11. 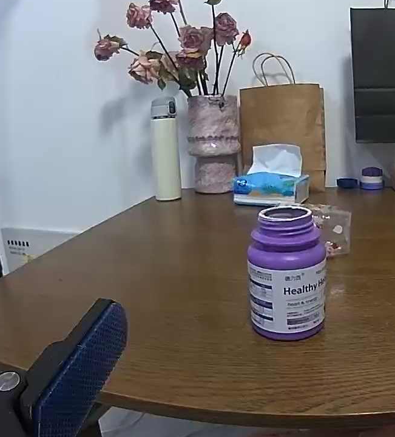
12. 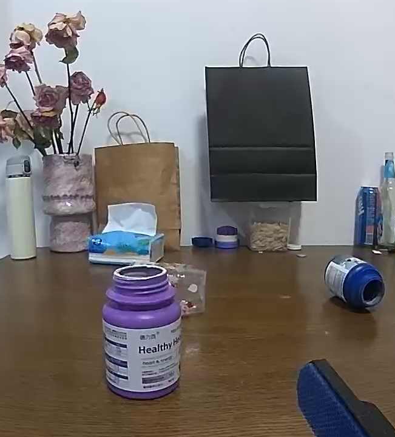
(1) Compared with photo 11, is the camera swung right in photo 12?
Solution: yes
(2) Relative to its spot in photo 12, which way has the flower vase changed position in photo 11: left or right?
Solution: right
